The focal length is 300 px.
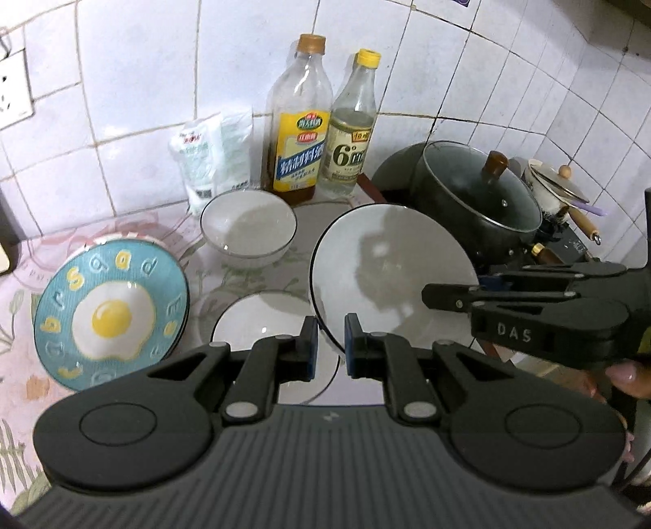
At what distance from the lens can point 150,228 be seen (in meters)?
0.388

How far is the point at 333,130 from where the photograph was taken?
0.430 metres

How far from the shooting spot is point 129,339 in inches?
9.95

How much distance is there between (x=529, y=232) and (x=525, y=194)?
0.329ft

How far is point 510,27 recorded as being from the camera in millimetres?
409

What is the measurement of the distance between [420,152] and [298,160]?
318 millimetres

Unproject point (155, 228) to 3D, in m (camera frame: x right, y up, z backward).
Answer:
(-0.249, 0.034, -0.391)

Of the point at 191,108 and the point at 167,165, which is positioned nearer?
the point at 191,108

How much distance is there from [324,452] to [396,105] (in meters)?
0.541

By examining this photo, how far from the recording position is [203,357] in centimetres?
8.3

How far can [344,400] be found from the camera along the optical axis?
11.65 inches

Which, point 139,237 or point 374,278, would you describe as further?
point 139,237

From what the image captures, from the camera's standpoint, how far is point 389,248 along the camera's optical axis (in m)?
0.216

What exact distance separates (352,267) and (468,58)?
20.56 inches

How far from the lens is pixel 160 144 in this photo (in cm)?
35.5

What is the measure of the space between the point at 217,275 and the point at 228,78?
0.842ft

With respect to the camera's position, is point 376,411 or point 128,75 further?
point 128,75

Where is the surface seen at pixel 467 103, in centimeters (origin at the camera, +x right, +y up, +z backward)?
(29.9, 31.7, -54.4)

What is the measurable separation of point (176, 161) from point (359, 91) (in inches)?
10.77

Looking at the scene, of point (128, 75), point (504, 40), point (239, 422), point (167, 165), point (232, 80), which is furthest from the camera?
point (504, 40)

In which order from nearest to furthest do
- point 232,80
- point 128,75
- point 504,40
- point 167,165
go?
1. point 128,75
2. point 232,80
3. point 167,165
4. point 504,40

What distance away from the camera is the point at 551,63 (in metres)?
0.529

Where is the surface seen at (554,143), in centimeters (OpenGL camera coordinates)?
(77.0, 36.8, -76.9)
